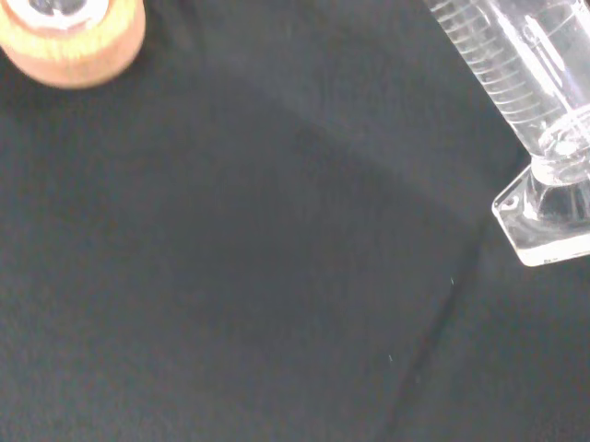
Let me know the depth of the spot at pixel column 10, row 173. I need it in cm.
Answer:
29.3 cm
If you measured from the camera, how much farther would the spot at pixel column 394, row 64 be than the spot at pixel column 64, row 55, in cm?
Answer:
6.1 cm
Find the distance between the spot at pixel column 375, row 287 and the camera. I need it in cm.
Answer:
31.4 cm
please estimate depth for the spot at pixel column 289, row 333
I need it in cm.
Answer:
30.2 cm
